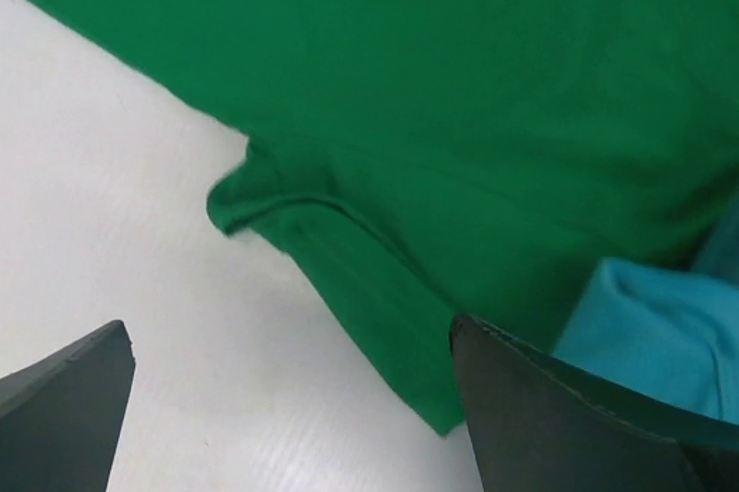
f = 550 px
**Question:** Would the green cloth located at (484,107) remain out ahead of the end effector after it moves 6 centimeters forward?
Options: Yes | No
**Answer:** Yes

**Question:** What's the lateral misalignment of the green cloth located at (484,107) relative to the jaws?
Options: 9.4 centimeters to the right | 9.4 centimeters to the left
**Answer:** 9.4 centimeters to the right

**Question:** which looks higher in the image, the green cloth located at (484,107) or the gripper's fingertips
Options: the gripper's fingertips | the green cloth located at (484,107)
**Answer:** the green cloth located at (484,107)

